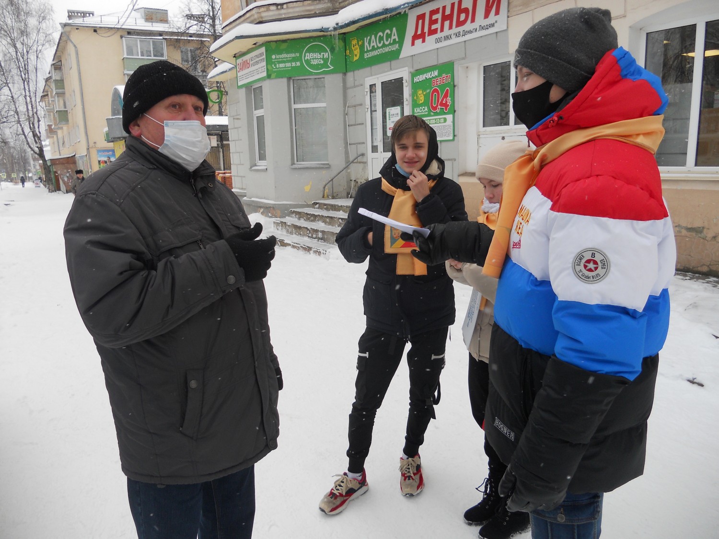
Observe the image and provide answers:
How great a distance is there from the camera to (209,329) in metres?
1.55

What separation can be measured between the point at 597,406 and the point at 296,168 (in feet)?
31.4

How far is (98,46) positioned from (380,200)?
38.0m

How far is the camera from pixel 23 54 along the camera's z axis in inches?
1329

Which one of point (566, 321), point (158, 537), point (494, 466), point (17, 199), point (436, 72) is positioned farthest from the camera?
point (17, 199)

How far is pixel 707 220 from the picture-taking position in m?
5.05

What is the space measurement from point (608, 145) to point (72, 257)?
1.48 metres

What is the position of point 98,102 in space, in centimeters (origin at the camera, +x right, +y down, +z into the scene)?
(-1772, -1134, 3161)

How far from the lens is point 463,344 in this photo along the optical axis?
4258mm

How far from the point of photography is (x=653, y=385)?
4.42 ft

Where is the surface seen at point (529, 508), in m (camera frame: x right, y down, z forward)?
(0.47, 0.66, 1.28)

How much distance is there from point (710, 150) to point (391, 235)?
480 cm

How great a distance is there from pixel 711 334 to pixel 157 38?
38921 millimetres

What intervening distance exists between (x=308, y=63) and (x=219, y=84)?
22407 millimetres

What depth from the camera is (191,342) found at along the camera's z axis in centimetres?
151

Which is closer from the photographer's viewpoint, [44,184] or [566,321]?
[566,321]

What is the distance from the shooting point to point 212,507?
178 cm

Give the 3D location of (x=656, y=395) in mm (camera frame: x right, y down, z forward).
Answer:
(2064, 880, 3242)

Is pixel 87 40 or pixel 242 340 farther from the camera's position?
pixel 87 40

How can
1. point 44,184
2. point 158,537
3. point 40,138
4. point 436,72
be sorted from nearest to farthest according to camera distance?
point 158,537 → point 436,72 → point 40,138 → point 44,184

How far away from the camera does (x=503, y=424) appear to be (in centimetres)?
148

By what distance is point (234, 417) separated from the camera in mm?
1621

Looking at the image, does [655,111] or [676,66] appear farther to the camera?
[676,66]
